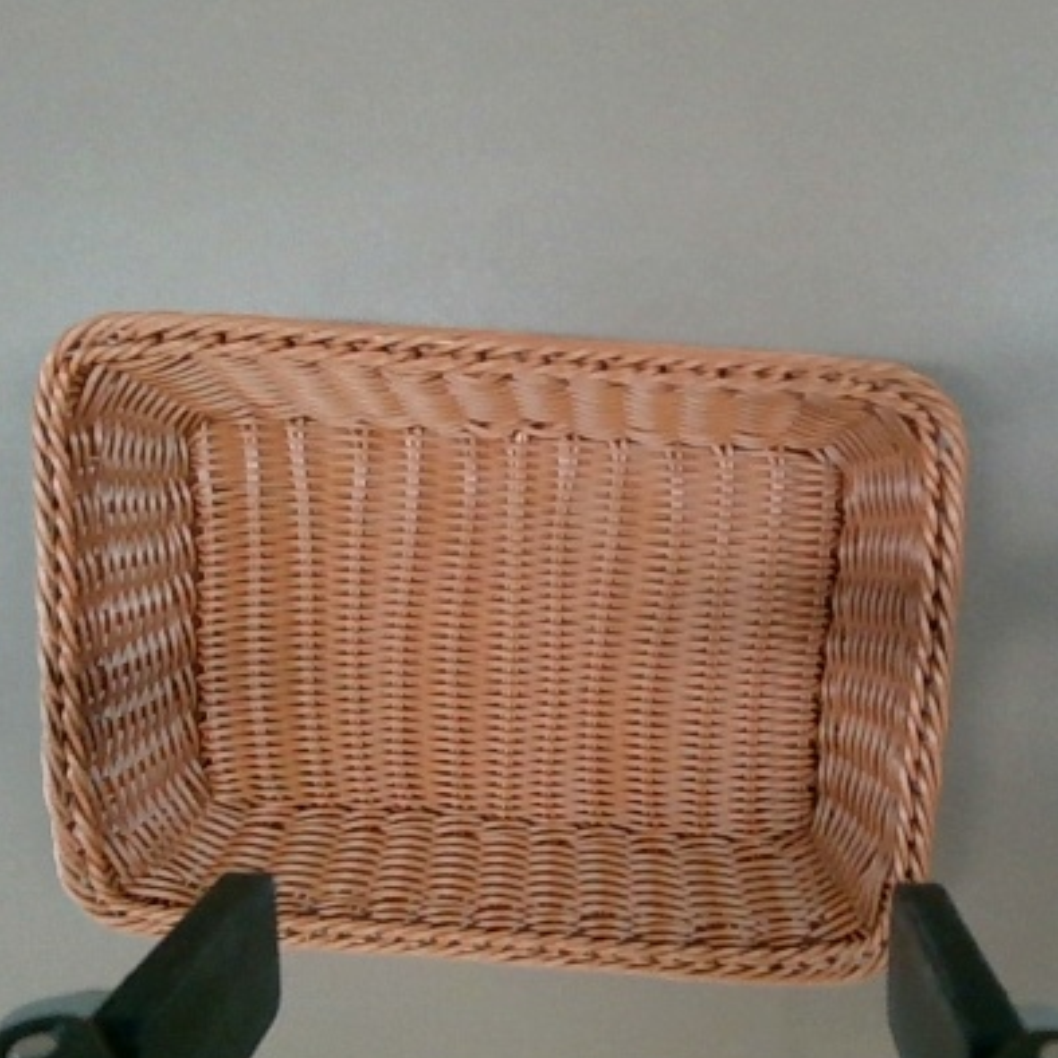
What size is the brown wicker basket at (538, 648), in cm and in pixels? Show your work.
Actual size ≈ 34.4 cm
Edges: (41, 613), (946, 680)
Apparent size = √((946 − 41)² + (680 − 613)²) = 907 px
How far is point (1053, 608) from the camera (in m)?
0.450
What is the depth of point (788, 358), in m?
0.375
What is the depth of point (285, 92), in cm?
41.9
